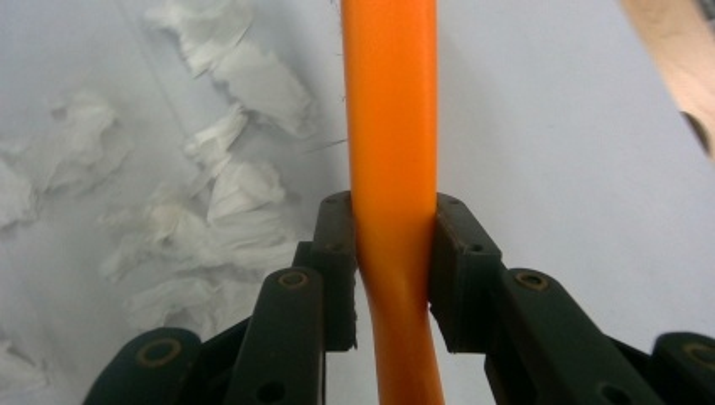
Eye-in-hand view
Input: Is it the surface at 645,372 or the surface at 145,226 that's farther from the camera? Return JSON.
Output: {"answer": "surface at 145,226"}
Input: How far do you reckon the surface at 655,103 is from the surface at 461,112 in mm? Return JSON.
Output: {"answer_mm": 142}
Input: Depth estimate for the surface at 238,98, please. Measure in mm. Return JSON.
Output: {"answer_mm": 194}
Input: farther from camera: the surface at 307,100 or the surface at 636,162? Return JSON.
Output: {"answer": "surface at 636,162"}
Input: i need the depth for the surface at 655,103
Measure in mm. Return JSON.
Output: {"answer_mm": 244}
